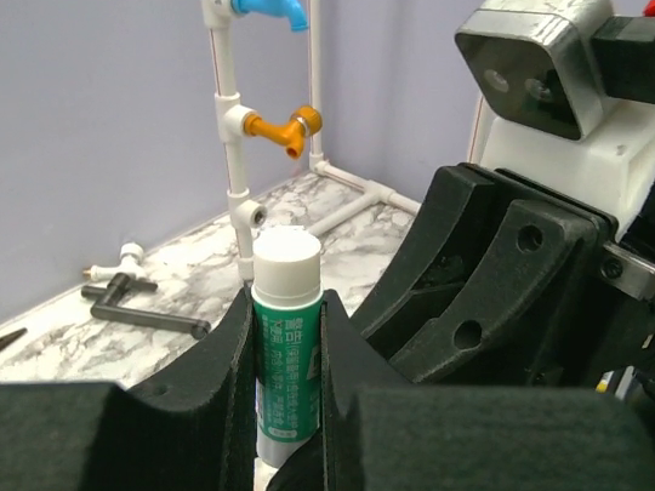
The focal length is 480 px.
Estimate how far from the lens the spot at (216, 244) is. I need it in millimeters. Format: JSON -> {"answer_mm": 894}
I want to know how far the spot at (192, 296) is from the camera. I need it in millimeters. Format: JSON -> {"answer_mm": 781}
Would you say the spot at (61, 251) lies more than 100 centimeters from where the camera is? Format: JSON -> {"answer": false}
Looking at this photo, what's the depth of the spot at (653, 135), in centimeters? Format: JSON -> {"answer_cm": 13}
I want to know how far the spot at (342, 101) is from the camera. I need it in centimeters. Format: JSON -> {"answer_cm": 109}
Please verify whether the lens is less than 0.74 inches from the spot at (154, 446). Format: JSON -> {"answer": false}
